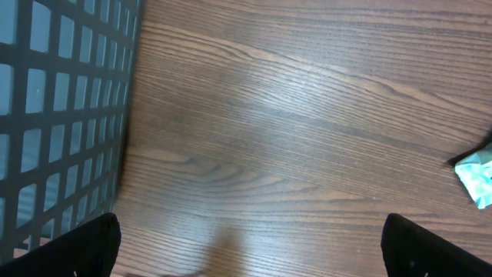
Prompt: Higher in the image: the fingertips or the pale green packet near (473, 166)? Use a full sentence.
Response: The pale green packet near (473, 166) is higher in the image.

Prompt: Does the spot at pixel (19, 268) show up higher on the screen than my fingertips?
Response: No.

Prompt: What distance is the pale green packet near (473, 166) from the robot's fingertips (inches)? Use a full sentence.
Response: The separation between the fingertips and the pale green packet near (473, 166) measures 15.7 in.

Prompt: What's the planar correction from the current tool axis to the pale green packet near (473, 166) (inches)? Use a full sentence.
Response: Move the gripper 12.3 in to the right and 4.4 in down.

